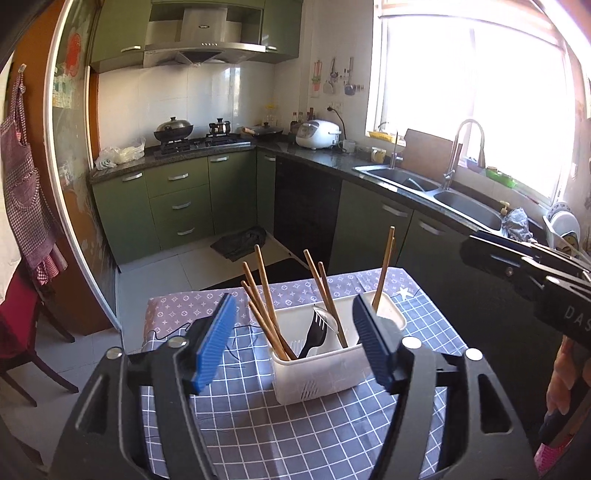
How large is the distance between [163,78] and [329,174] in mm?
1675

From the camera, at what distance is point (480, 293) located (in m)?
0.62

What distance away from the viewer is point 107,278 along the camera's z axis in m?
1.10

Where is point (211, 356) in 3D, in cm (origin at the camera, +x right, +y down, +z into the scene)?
(-3.3, 4.6, 7.9)

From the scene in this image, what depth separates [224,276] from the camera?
1547mm

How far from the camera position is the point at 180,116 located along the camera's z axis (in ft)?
5.24

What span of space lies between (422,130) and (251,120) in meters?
1.59

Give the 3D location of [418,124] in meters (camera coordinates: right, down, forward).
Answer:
(0.832, -0.782, 1.197)

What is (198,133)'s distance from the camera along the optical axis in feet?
5.82

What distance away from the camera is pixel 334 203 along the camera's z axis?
117.7 cm

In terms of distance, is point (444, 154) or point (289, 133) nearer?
point (444, 154)

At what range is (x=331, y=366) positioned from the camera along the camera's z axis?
0.666 ft

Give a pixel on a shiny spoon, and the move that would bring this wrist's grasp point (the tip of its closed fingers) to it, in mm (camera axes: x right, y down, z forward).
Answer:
(326, 320), offset (34, 47, 96)

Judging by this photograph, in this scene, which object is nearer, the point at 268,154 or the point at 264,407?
the point at 264,407

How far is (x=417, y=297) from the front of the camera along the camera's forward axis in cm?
45.6

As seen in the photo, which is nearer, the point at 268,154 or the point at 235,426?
the point at 235,426

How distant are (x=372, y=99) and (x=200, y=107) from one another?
4.771 ft

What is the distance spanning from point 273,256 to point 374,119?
4.291 feet
